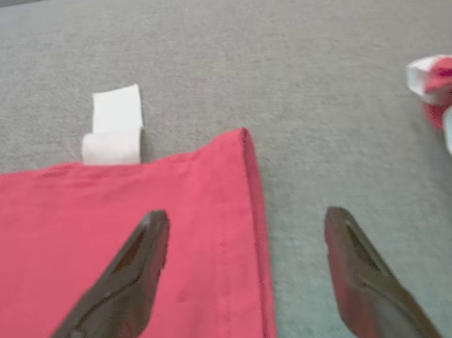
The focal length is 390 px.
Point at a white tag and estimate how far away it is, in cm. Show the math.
Location: (115, 127)
Edge pixels: (92, 124), (142, 124)
Size in the image = 142 - 92 = 50 px
Actual size ≈ 2.6 cm
Depth = focal length * actual size / size in the image = 390 * 2.6 / 50 = 20.3 cm
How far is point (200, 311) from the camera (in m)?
0.143
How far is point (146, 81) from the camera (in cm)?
21.7
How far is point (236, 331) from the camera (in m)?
0.137
